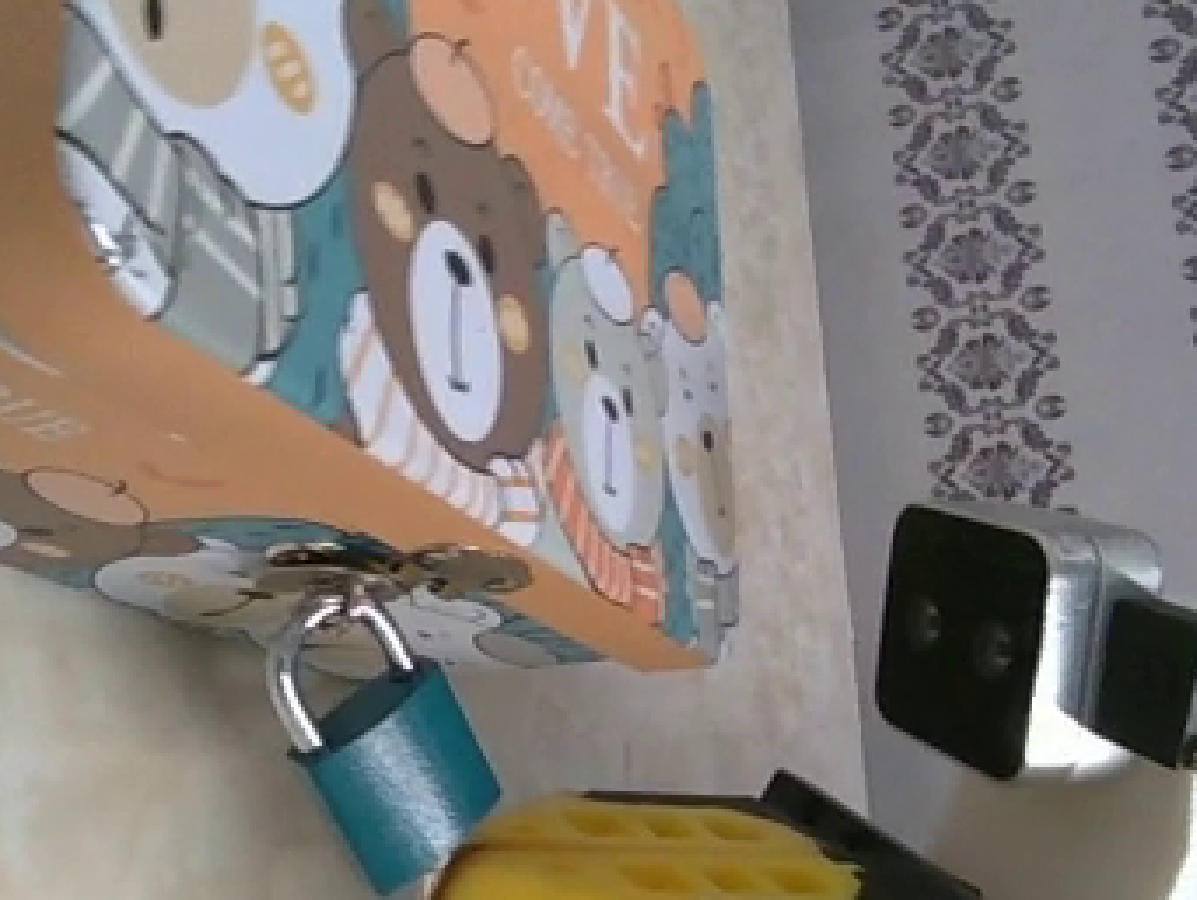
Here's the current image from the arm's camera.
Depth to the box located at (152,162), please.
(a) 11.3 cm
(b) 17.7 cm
a
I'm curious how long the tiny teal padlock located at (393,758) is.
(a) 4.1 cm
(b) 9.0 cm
a
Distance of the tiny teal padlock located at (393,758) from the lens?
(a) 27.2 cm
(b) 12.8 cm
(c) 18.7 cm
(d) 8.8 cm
c
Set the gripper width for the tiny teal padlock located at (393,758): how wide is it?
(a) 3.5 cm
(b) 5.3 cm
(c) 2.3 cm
c
